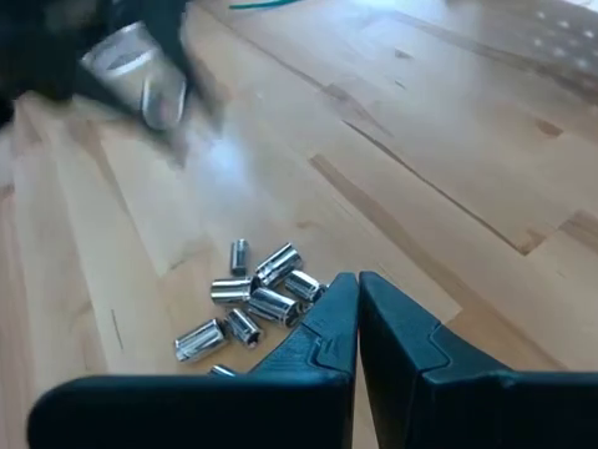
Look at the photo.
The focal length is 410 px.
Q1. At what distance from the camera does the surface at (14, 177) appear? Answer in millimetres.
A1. 425 millimetres.

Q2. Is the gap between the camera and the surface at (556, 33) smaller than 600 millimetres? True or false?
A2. True.

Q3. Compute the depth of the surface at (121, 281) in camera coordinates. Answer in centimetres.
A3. 29.1 centimetres.

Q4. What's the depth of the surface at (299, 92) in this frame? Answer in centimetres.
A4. 35.9 centimetres.

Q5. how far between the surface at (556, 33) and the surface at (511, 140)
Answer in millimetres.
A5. 124 millimetres.

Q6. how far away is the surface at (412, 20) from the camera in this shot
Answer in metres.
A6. 0.370 metres.

